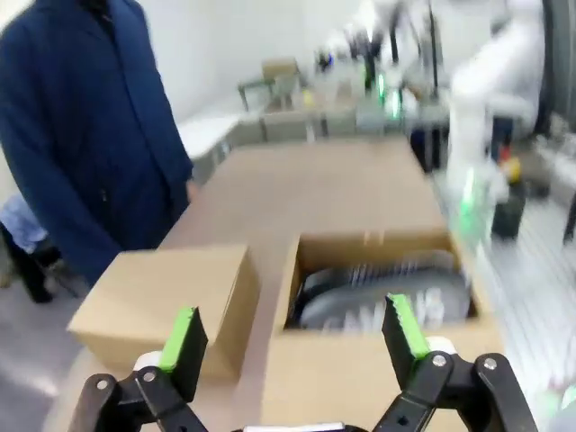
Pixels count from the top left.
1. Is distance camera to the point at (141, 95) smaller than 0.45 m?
no
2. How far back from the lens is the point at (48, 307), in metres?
1.64 m
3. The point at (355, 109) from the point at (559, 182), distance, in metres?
1.29 m
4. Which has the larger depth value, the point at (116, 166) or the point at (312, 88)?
the point at (312, 88)
